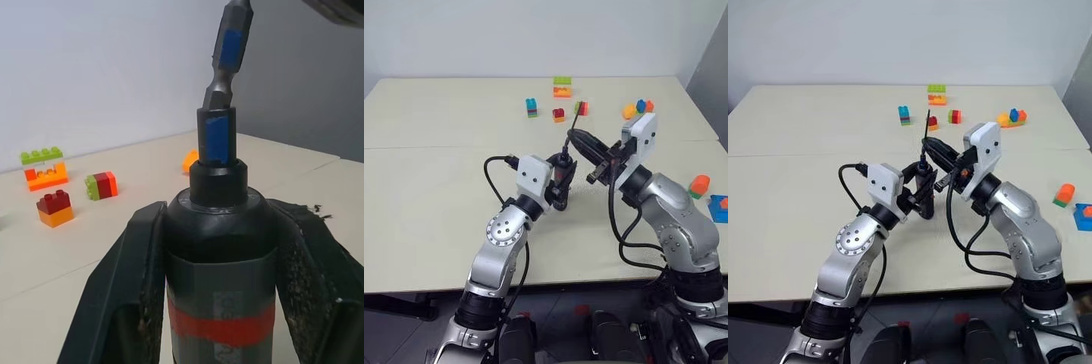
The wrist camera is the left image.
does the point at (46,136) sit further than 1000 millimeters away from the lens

No

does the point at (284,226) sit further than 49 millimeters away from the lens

Yes

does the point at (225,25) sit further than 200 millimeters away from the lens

No

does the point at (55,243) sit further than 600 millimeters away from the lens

No

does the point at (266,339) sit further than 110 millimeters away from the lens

No

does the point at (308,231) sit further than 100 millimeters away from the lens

No

